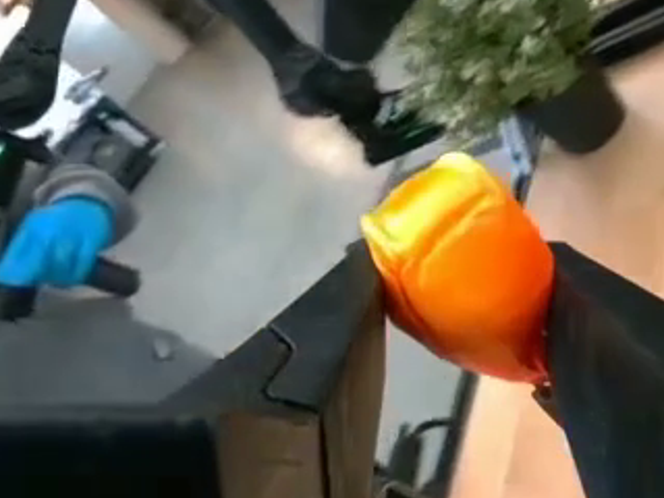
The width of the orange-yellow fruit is 2.4 cm.
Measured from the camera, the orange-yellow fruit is 9.1 cm away.
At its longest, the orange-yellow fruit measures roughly 3.6 cm.
